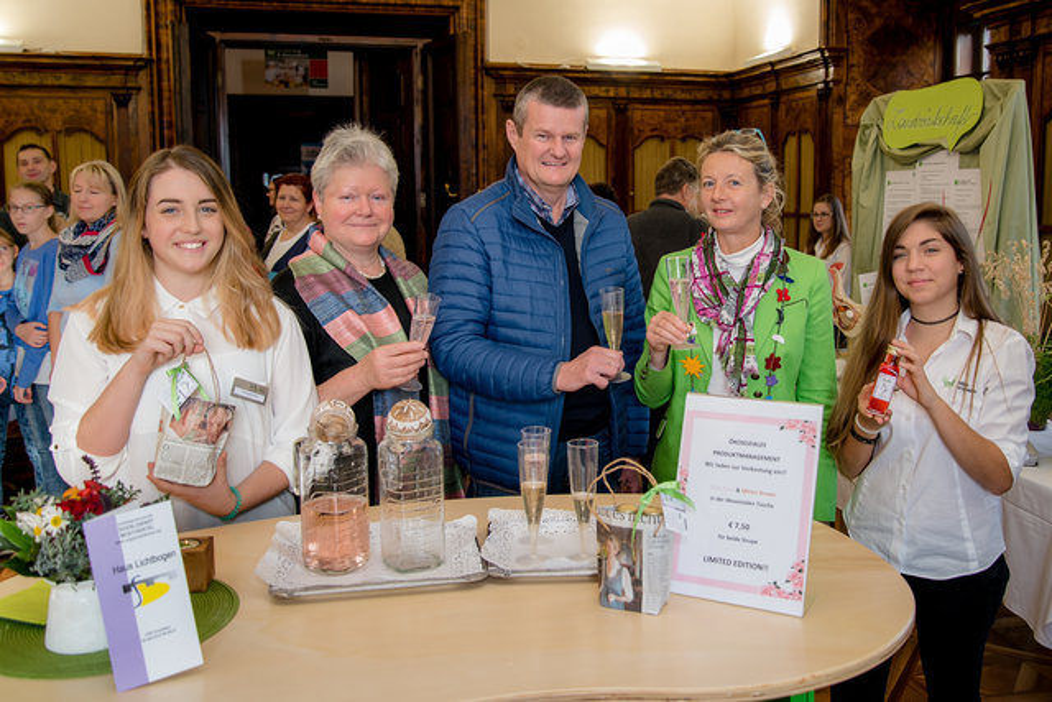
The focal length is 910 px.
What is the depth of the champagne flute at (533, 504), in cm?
166.8
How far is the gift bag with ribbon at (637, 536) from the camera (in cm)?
156.6
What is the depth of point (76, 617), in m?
1.412
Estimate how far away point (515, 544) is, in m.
1.838
